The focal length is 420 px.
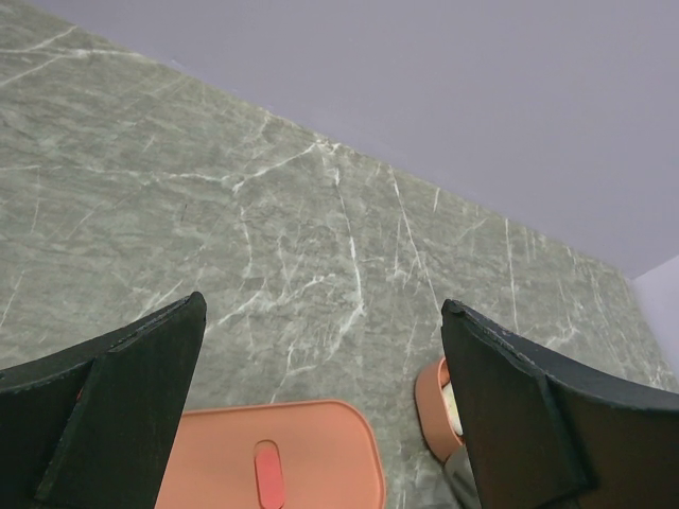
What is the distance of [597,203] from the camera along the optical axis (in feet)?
2.27

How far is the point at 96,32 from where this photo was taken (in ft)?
1.51

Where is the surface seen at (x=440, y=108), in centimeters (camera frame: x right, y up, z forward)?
(13.7, 19.8, 55.3)

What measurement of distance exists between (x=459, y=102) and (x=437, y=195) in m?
0.14

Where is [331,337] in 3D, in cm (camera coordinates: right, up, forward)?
(-0.6, -7.6, 39.4)

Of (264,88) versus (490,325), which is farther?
(264,88)

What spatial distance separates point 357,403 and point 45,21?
1.651 feet

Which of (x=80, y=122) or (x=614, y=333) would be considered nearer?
(x=80, y=122)

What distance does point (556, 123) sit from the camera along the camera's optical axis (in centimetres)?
57.3

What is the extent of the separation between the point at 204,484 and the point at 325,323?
172mm

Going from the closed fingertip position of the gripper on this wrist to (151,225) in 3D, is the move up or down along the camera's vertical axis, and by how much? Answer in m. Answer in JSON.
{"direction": "up", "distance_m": 0.046}

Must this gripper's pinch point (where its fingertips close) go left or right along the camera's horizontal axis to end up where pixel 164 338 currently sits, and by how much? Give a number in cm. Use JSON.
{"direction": "left", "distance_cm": 4.3}

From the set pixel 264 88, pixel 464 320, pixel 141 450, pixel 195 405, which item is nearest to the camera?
pixel 141 450

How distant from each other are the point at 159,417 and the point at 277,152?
426mm

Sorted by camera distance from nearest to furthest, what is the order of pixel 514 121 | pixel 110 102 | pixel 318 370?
pixel 318 370 → pixel 110 102 → pixel 514 121

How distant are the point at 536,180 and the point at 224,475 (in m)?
0.60

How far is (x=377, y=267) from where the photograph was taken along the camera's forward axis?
479mm

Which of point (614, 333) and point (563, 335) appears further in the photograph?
point (614, 333)

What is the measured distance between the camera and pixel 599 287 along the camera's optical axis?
2.435 feet

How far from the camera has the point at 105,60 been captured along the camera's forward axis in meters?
0.45

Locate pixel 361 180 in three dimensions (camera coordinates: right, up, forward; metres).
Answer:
(0.031, 0.102, 0.556)

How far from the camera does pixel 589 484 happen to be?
0.210ft

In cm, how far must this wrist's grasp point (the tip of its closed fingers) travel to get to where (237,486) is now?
20.0

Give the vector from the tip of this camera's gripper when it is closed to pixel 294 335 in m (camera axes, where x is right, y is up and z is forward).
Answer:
(-0.033, -0.053, 0.226)

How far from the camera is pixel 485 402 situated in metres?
0.10

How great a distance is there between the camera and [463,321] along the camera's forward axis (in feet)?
0.41

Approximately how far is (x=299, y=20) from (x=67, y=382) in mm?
485
